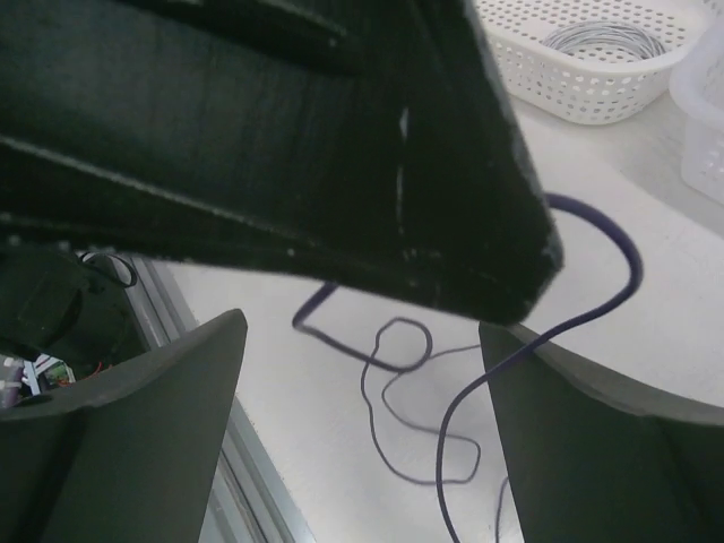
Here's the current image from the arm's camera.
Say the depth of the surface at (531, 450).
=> 4.3 inches
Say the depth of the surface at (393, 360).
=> 14.3 inches
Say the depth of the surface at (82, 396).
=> 3.1 inches
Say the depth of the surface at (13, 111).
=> 1.5 inches
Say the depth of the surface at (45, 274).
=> 12.8 inches
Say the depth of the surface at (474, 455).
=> 12.5 inches
